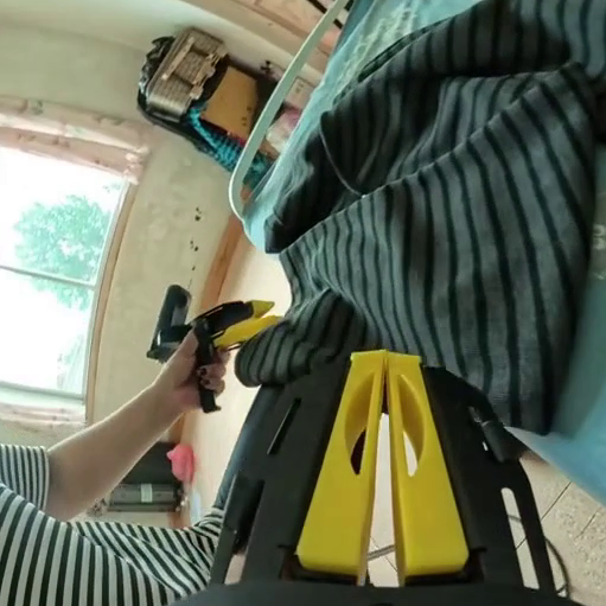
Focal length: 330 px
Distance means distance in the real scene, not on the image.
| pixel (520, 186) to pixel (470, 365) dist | 179 millimetres |
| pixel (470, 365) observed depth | 264 millimetres |
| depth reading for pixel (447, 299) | 304 millimetres |
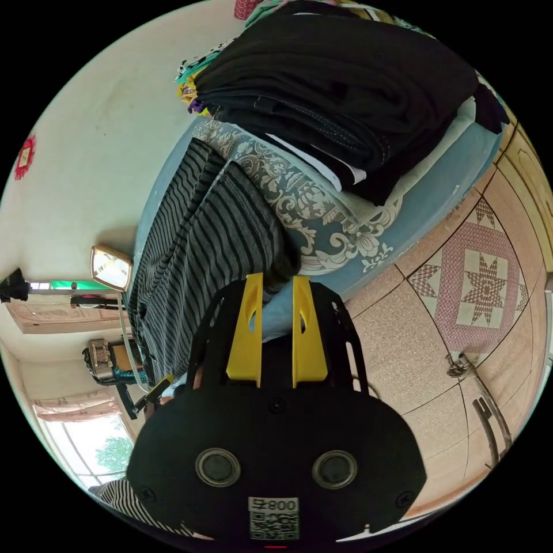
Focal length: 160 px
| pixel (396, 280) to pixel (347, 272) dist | 587 millimetres |
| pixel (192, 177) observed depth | 385 millimetres |
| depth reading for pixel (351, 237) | 195 millimetres |
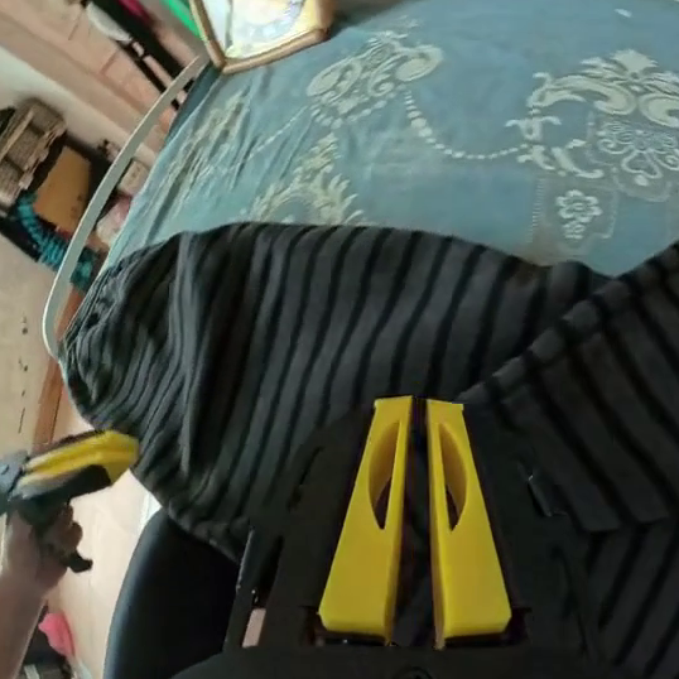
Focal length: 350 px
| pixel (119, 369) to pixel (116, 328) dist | 59 millimetres |
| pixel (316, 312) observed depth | 321 millimetres |
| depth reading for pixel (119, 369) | 479 millimetres |
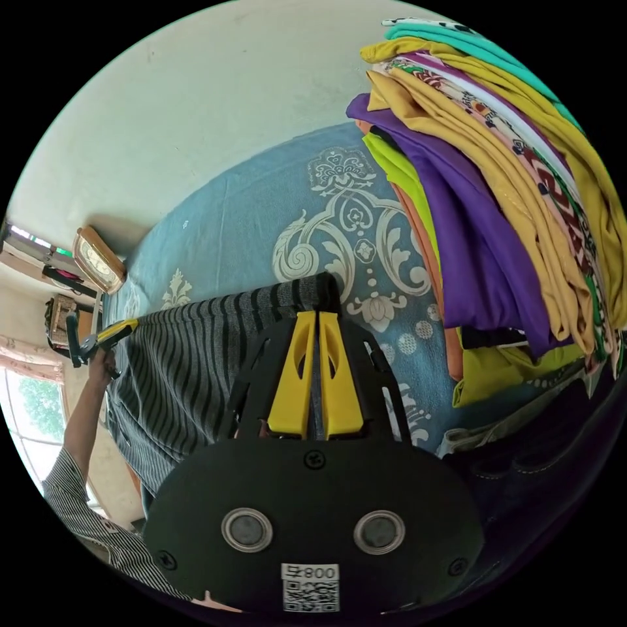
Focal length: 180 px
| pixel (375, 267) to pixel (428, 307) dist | 71 millimetres |
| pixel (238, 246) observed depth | 269 millimetres |
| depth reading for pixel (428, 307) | 166 millimetres |
